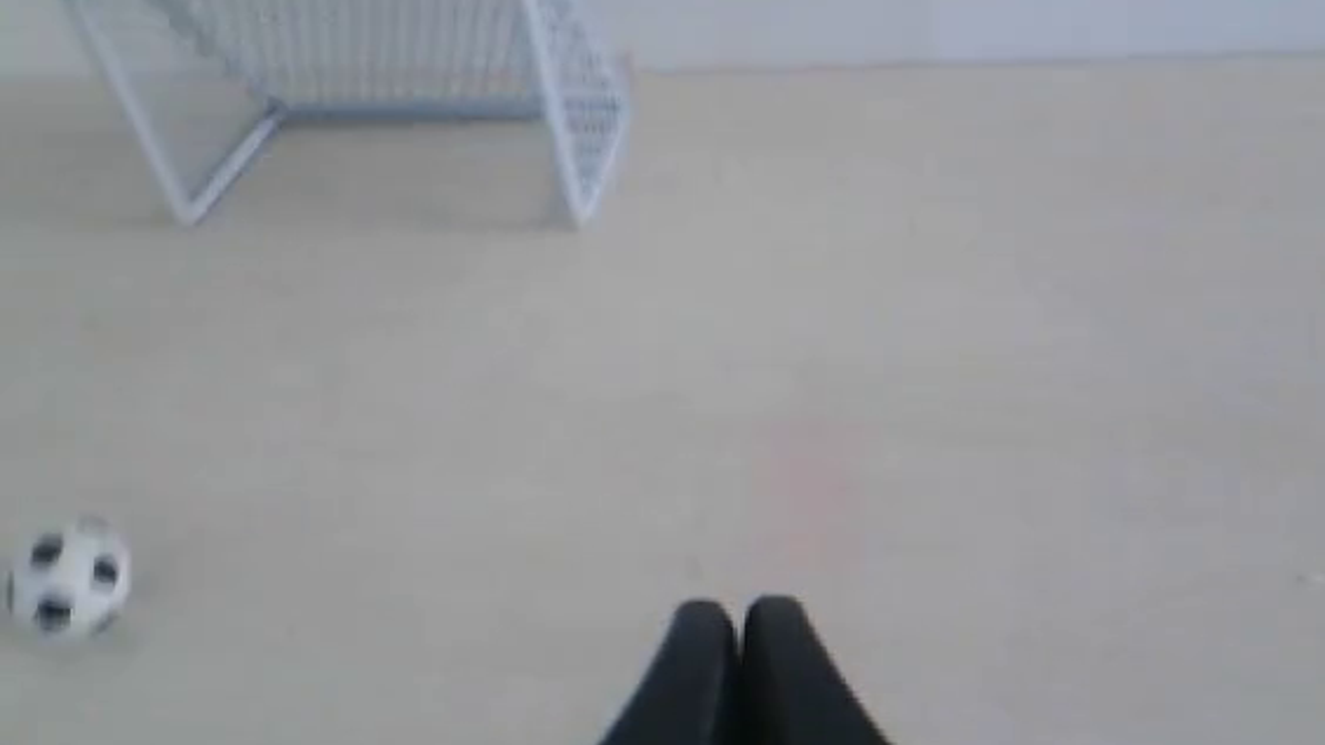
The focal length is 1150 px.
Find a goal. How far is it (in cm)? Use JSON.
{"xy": [353, 57], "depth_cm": 61.0}
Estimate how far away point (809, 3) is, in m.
0.589
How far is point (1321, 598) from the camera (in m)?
0.349
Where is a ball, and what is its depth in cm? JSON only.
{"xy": [71, 584], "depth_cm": 39.5}
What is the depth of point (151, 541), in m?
0.427
